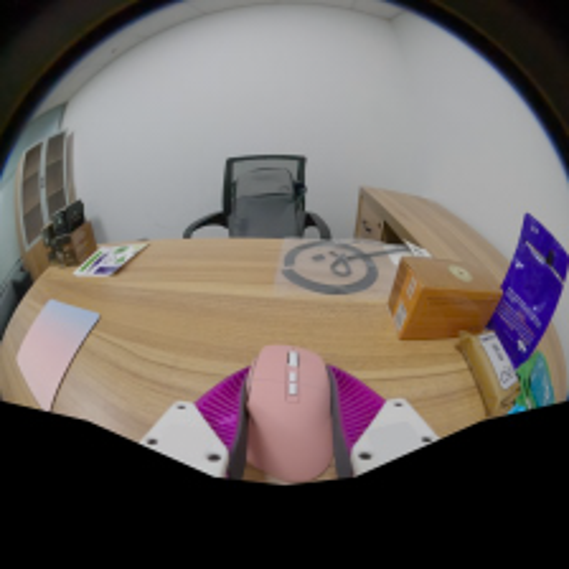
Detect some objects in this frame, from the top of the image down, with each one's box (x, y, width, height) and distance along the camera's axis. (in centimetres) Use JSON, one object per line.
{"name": "black office chair", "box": [183, 155, 147, 84], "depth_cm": 93.4}
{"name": "wooden side cabinet", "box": [356, 188, 210, 213], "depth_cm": 67.0}
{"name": "printed transparent sheet", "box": [274, 239, 138, 61], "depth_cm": 35.1}
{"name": "colorful paper booklet", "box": [74, 244, 73, 33], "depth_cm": 39.9}
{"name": "brown cardboard box", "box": [389, 257, 114, 83], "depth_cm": 19.1}

